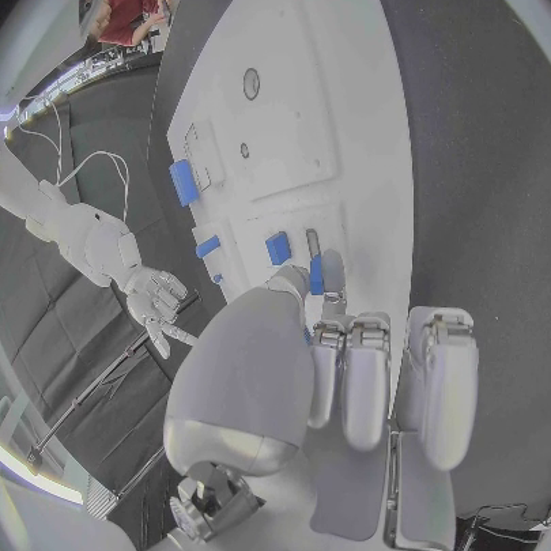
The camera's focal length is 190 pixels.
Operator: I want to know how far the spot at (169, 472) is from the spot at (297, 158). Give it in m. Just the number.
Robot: 1.181
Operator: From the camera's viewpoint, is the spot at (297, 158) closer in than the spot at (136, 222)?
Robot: yep
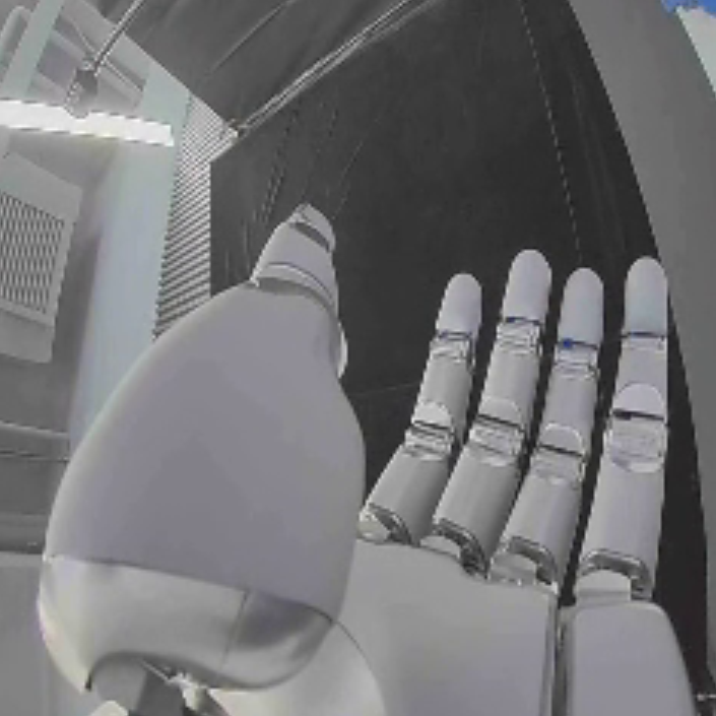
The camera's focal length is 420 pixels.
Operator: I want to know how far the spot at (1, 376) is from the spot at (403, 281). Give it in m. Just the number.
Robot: 2.385
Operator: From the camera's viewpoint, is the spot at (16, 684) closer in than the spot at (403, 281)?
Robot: nope
